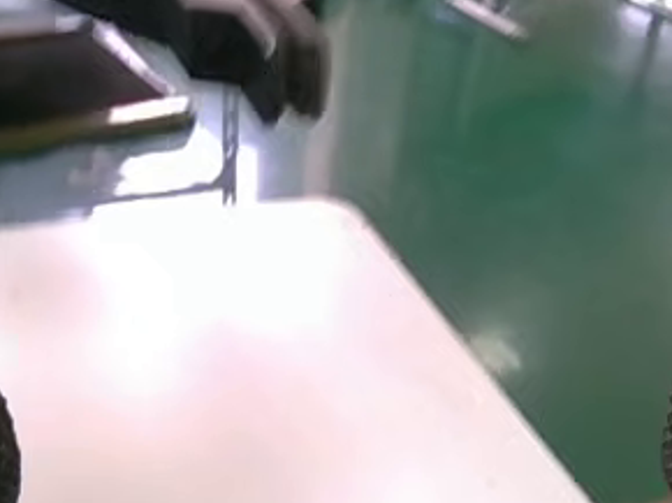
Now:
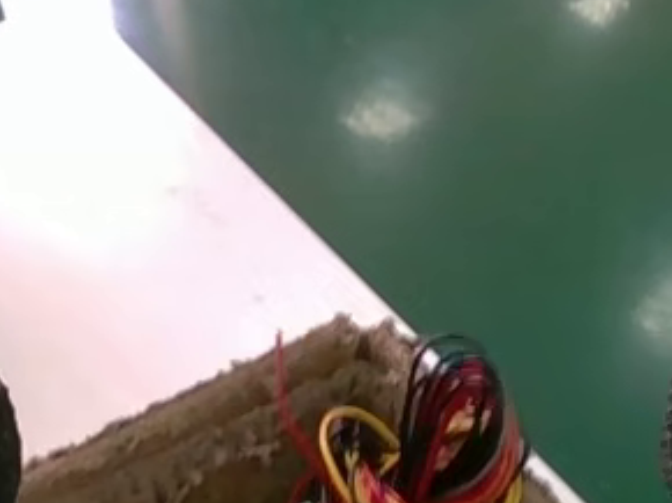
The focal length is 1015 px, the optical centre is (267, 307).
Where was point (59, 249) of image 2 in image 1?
[325, 397]
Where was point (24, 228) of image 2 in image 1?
[295, 373]
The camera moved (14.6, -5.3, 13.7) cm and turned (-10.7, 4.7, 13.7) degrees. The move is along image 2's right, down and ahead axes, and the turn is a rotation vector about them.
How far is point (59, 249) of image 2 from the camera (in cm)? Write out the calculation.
Same point in image 1: (325, 397)
Lens distortion: small
With the camera's turn undone = (325, 397) rotated by (10.7, -4.7, -13.7) degrees = (239, 202)
Disparity in x = 239 - 59 = 180 px
Pixels from centre = 239 - 267 = -28 px
Depth = (focal length * move right - pixels from centre * move ahead) / disparity = (1015 * 14.6 - (-28) * 13.7) / 180 = (14819 - (-383.6)) / 180 = 15202.6 / 180 = 84.5 cm
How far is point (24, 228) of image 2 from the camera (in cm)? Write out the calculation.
Same point in image 1: (295, 373)
Lens distortion: small
With the camera's turn undone = (295, 373) rotated by (10.7, -4.7, -13.7) degrees = (204, 186)
Disparity in x = 204 - 24 = 180 px
Pixels from centre = 204 - 267 = -63 px
Depth = (focal length * move right - pixels from centre * move ahead) / disparity = (1015 * 14.6 - (-63) * 13.7) / 180 = (14819 - (-863.1)) / 180 = 15682.1 / 180 = 87.1 cm
